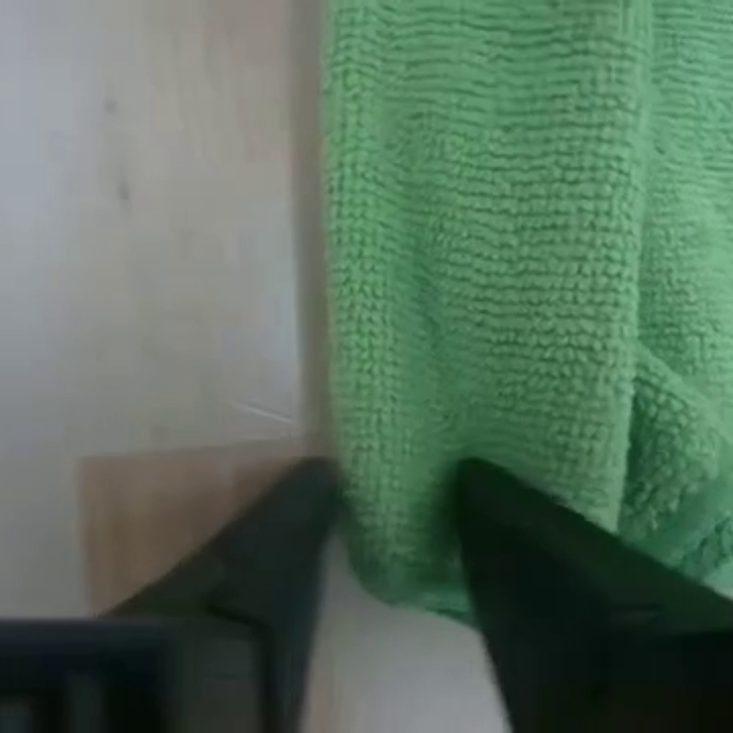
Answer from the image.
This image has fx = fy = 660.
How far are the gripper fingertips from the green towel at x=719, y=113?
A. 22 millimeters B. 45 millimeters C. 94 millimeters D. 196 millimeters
C. 94 millimeters
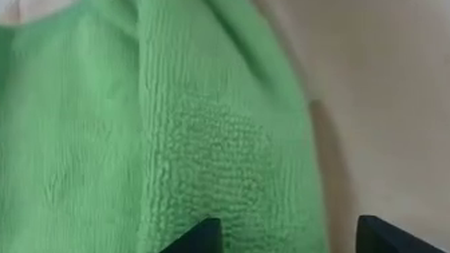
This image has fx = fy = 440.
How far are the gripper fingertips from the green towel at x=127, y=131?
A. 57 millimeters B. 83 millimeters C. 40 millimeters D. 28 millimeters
B. 83 millimeters
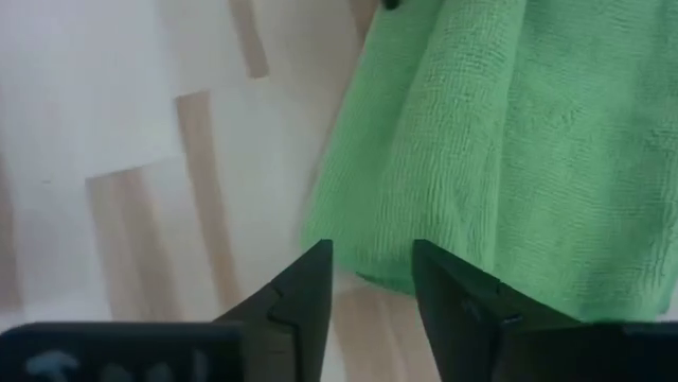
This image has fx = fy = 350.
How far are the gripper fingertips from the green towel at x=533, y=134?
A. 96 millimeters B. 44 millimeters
A. 96 millimeters
